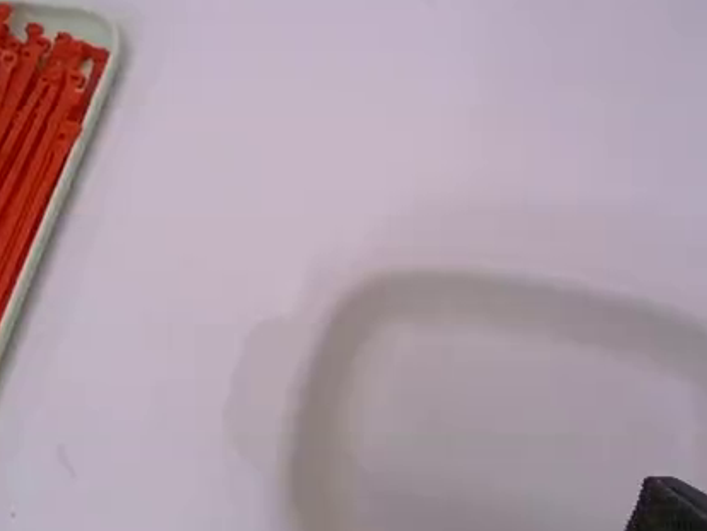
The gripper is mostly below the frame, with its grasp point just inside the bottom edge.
The white dish at (531, 294): still ahead of the fingertips after they advance 120mm in the direction they face?
Options: No | Yes
Answer: Yes
Tell me if the white dish at (531, 294) is further right than the fingers.
Options: Yes | No
Answer: Yes
